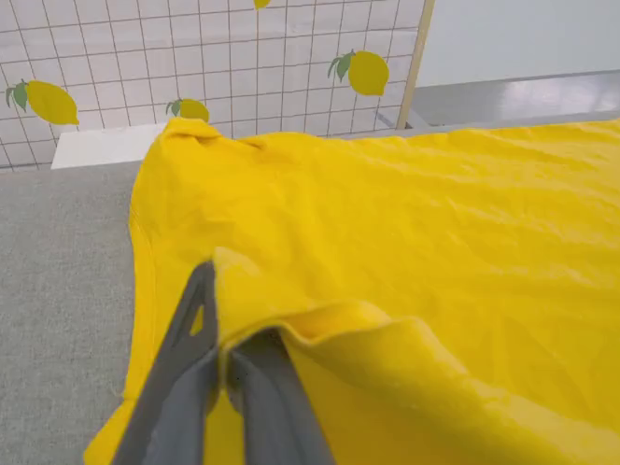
**Please report the distance between the lens and the garment at <496, 244>. Report lengths in centimetres.**
29.6 centimeters

**What distance separates the spot at <169, 107> from the camera? Report lengths in centimetres.**
83.2 centimeters

**What depth would a depth sensor at the camera report for the spot at <144, 123>? Report lengths in centimetres.**
83.7 centimeters

**how about the spot at <53, 127>, is it farther than 200 centimeters from the camera
Reply YES or NO.**
NO

**Estimate depth: the spot at <511, 55>. Report lengths in centimetres.**
119.0 centimeters

**Which is closer: the spot at <111, 362>, the spot at <174, 224>?**
The spot at <111, 362>

